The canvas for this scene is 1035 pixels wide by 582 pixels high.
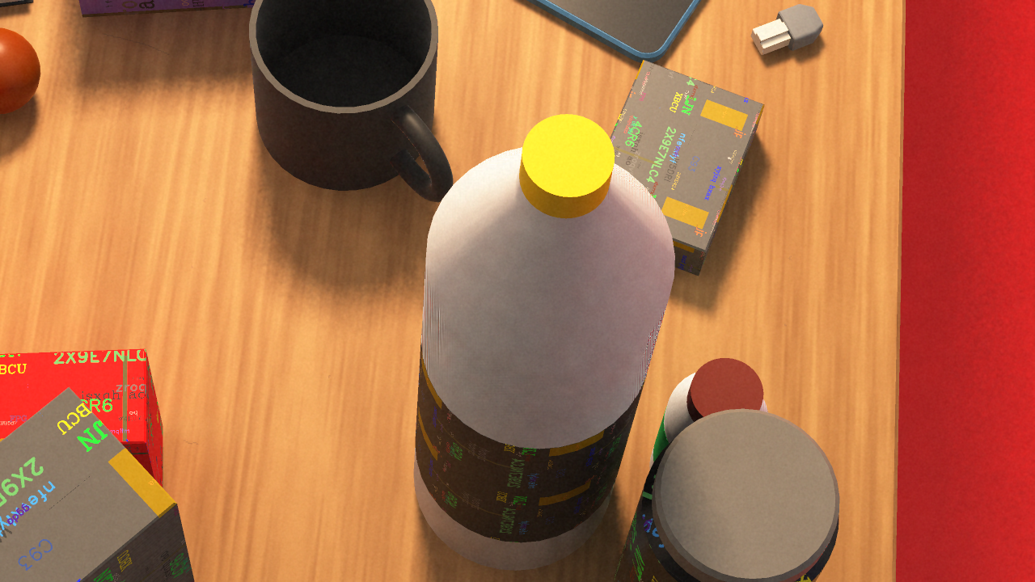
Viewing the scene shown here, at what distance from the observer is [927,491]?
1.719 meters

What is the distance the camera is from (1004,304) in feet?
5.848

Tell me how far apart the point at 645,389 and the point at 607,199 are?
297 mm

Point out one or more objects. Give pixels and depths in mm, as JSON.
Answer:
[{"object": "mug", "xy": [348, 74], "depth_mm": 1125}, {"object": "plug", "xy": [788, 30], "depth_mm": 1140}]

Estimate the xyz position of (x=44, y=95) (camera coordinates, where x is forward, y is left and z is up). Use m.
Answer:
(1.116, 0.221, 0.091)

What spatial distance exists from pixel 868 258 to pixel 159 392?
0.330m

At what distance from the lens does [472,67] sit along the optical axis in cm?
113.5

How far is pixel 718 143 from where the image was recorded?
1.095m

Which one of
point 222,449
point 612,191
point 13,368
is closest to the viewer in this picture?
point 612,191

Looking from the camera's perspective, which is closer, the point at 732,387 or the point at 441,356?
the point at 441,356

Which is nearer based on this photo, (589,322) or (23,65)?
(589,322)

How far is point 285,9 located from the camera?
1088 mm

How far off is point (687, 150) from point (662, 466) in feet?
0.763

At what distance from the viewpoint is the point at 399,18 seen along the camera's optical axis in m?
1.101

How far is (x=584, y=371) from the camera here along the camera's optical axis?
32.59 inches

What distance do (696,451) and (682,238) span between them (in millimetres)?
190

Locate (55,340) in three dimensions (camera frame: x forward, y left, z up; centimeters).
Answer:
(106.7, 20.6, -2.2)

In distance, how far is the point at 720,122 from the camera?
1.100 metres
